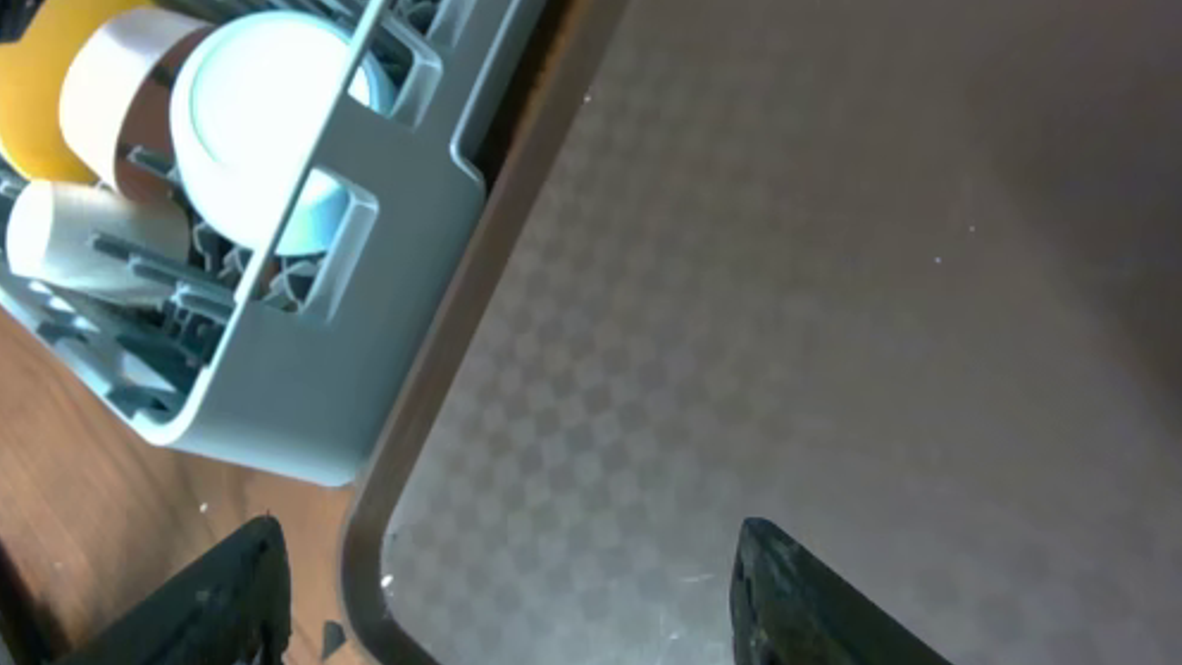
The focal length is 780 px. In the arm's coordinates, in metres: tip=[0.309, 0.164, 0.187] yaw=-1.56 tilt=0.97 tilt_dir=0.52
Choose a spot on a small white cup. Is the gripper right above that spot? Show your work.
Small white cup: pixel (65, 210)
Where the gripper would land: (856, 601)
Offset right in the image ≈ -0.374 m
Offset up in the image ≈ 0.207 m
Image right, in the arm's axes = (cos(yaw), sin(yaw)) = (cos(-1.56), sin(-1.56)) = (0.011, -1.000)
Image up, in the arm's axes = (-sin(yaw), cos(yaw)) = (1.000, 0.011)
Move = offset right · image right + offset up · image up = -0.374 · (0.011, -1.000) + 0.207 · (1.000, 0.011) = (0.203, 0.376) m
Goal = tip + move = (0.309, 0.164) + (0.203, 0.376) = (0.512, 0.540) m
Length of the move = √(0.203² + 0.376²) = 0.427 m
Lined up (within 0.02 m)? 0.427 ≥ 0.02, so no
